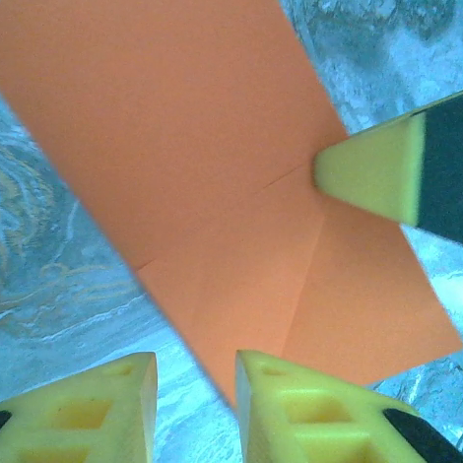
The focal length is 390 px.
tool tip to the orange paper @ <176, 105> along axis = 0.076 m.
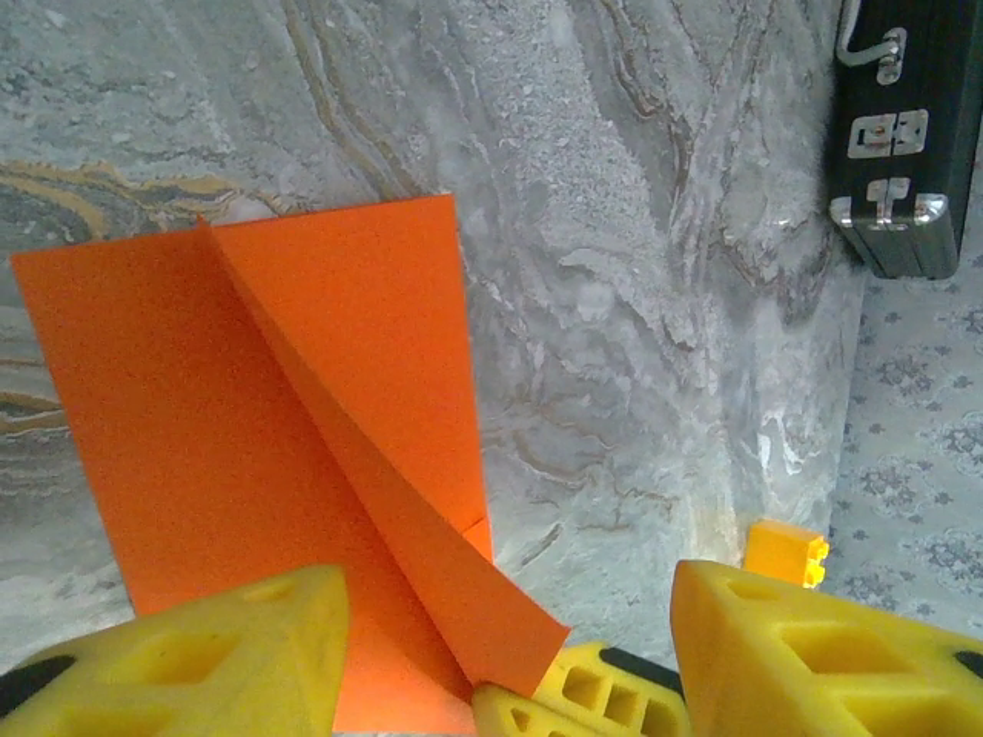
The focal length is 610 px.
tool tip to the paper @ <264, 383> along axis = 0.048 m.
